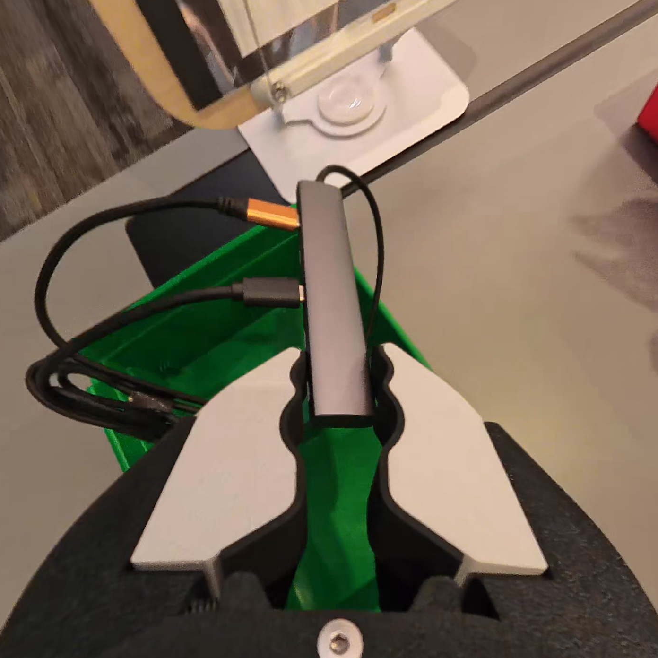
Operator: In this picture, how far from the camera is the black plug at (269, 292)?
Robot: 5.8 in
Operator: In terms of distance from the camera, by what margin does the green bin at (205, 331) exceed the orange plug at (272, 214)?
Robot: 7.0 in
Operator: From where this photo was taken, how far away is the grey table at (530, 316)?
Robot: 13.8 in
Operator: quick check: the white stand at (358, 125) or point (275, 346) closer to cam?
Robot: point (275, 346)
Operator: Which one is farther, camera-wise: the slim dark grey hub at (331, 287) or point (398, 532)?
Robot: the slim dark grey hub at (331, 287)
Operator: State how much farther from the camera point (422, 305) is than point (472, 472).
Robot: 11.6 in
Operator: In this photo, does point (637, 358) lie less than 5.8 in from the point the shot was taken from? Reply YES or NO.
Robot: NO
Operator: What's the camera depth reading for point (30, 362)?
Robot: 16.4 in
